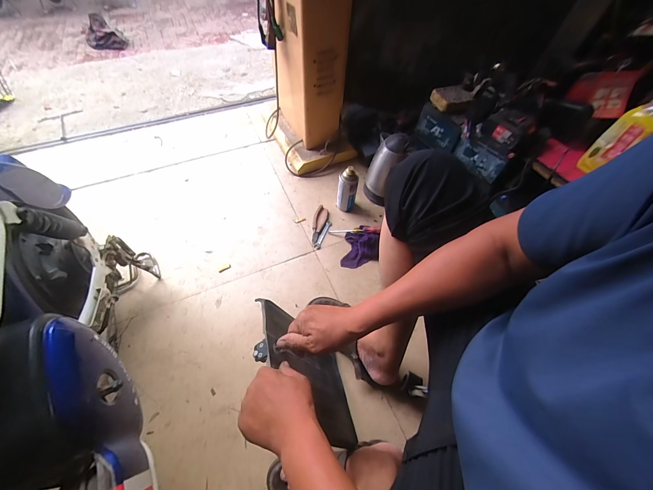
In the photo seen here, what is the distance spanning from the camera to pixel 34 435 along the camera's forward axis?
1.173ft

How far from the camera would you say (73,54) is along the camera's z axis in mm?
1873

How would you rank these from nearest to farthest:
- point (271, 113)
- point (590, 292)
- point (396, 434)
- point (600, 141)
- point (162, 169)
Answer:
point (590, 292)
point (396, 434)
point (600, 141)
point (162, 169)
point (271, 113)

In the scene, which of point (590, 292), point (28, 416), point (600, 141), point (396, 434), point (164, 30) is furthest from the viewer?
point (164, 30)

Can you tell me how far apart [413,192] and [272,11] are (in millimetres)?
758

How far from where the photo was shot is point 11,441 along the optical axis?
347 mm

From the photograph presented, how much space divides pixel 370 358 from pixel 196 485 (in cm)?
46.1

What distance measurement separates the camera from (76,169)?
109.3 centimetres

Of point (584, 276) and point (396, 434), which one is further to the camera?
point (396, 434)

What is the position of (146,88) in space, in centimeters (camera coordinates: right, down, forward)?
(-97.4, -84.7, 150.0)

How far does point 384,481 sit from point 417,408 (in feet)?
0.841

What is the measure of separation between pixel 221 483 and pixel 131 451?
0.262 meters

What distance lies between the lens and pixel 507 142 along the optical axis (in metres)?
0.785

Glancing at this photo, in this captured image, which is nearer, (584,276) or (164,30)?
(584,276)

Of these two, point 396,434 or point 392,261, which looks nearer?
point 392,261

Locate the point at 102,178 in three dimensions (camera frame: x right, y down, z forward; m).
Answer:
(-0.873, -0.260, 1.080)

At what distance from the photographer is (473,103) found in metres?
0.871

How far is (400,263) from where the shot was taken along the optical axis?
0.501 meters

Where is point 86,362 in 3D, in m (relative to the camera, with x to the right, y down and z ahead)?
(-0.376, 0.184, 0.435)

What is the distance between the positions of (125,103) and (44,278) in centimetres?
123.1

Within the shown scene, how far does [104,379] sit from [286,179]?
31.54 inches

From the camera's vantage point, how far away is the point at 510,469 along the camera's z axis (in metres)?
0.213

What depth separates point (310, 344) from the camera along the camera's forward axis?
432 millimetres
